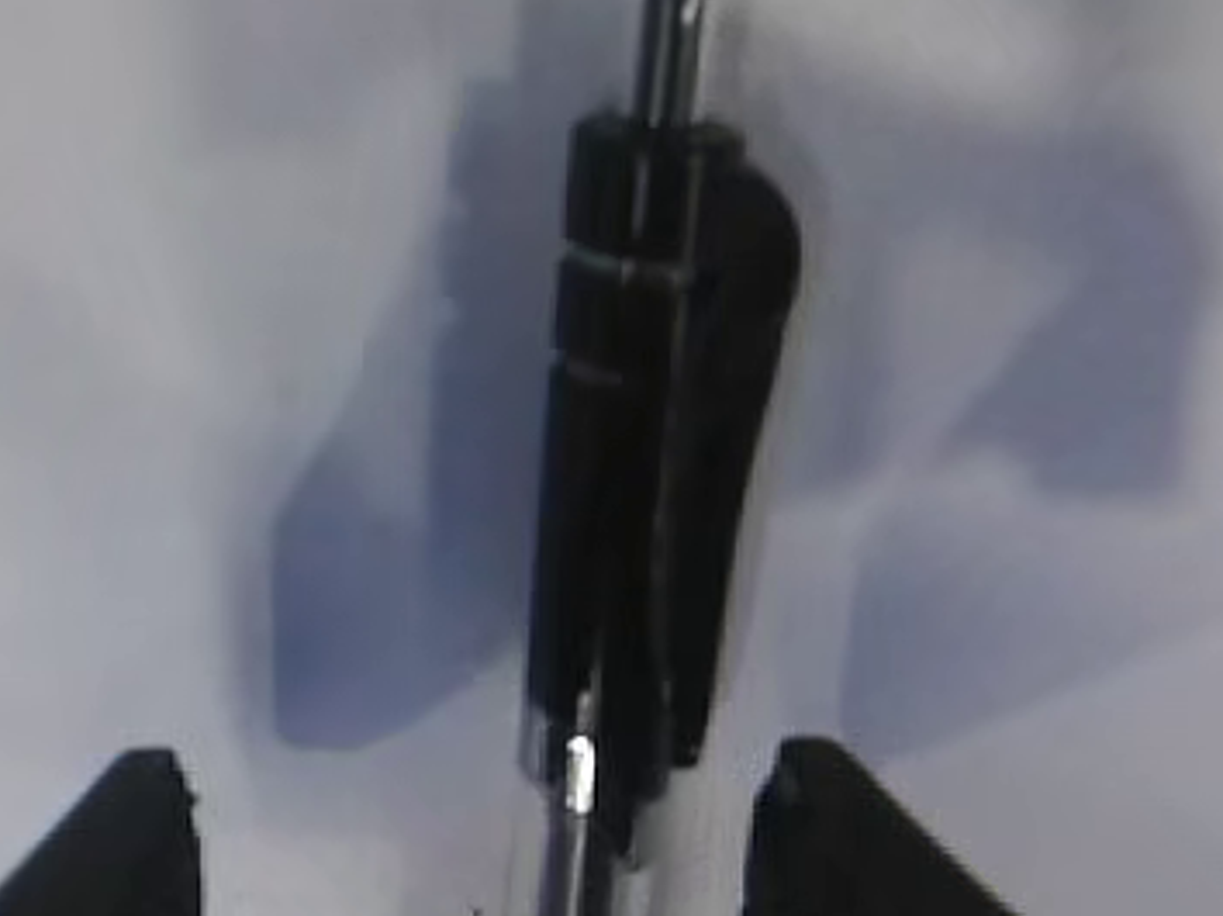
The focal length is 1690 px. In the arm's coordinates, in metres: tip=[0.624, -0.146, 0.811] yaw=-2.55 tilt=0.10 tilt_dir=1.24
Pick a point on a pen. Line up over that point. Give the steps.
Pen: pixel (620, 717)
Spot straight below the gripper: (473, 685)
Offset right in the picture ≈ 0.011 m
Offset up in the picture ≈ 0.004 m
Picture right, in the arm's axes = (cos(yaw), sin(yaw)) = (cos(-2.55), sin(-2.55)) = (-0.830, -0.558)
Picture up, in the arm's axes = (-sin(yaw), cos(yaw)) = (0.558, -0.830)
Move = offset right · picture right + offset up · picture up = 0.011 · (-0.830, -0.558) + 0.004 · (0.558, -0.830) = (-0.007, -0.009) m
Goal = tip + move = (0.624, -0.146) + (-0.007, -0.009) = (0.617, -0.155) m
Length of the move = √((-0.007)² + (-0.009)²) = 0.011 m
Lined up already (within 0.02 m)? 0.011 < 0.02, so yes
